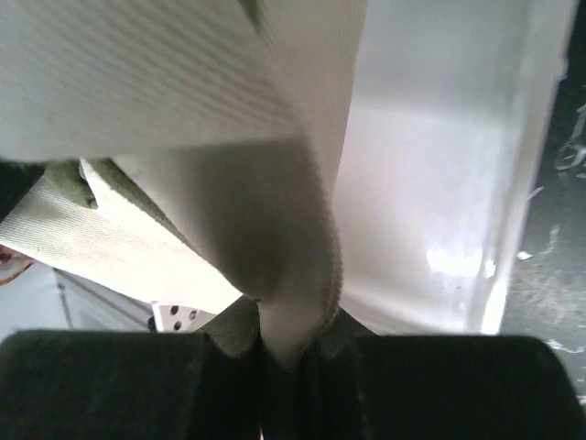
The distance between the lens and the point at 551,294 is 7.7 inches.
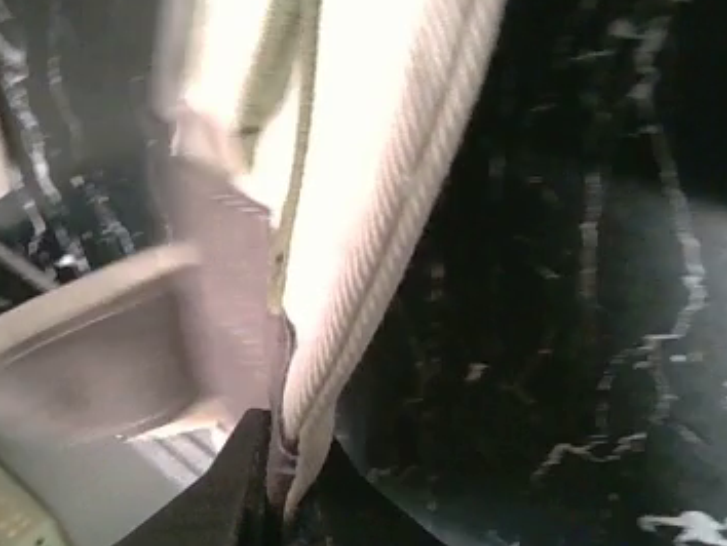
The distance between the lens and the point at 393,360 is 9.2 inches.
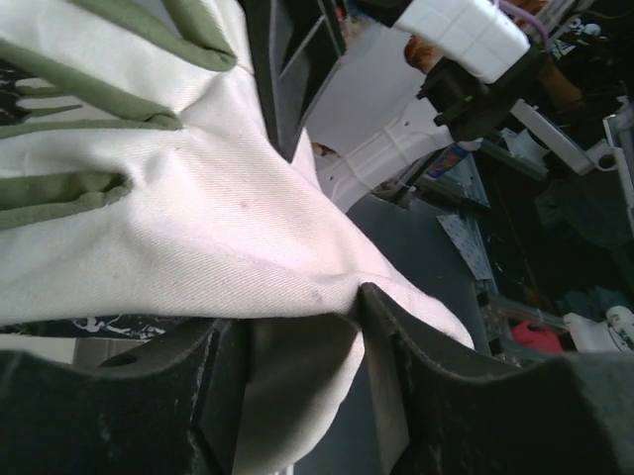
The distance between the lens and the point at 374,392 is 4.6 inches.
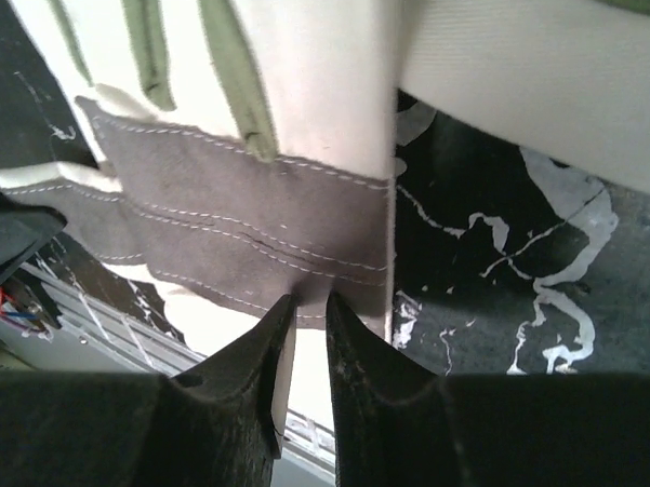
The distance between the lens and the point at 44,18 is 5.2 inches.
